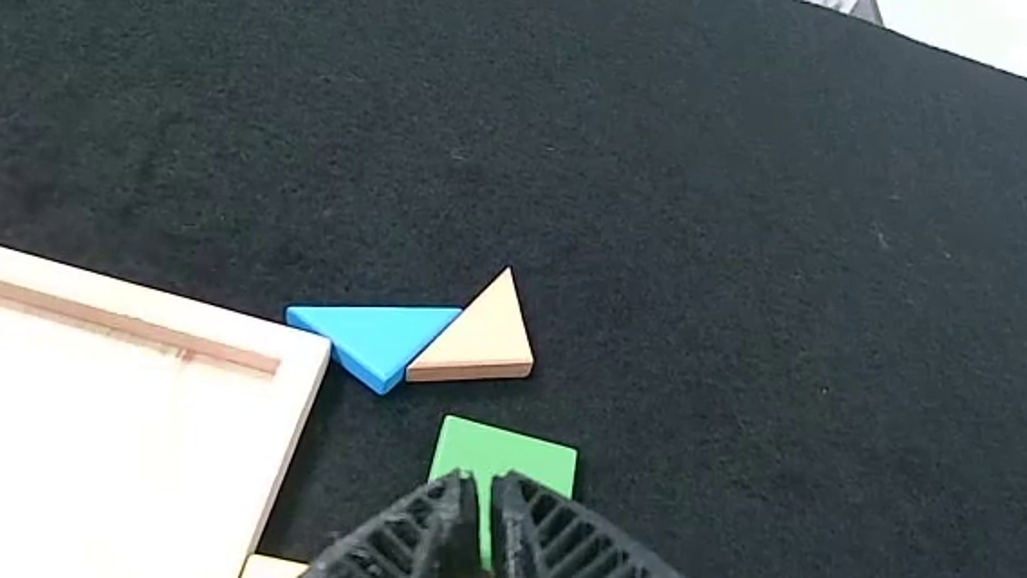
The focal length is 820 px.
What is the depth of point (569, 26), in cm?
31.1
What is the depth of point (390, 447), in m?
0.202
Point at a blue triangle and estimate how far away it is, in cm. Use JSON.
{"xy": [376, 342], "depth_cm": 20.8}
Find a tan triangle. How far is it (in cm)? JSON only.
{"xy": [484, 345], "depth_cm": 21.5}
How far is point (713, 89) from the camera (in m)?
0.311
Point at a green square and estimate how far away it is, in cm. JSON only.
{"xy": [477, 447], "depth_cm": 19.7}
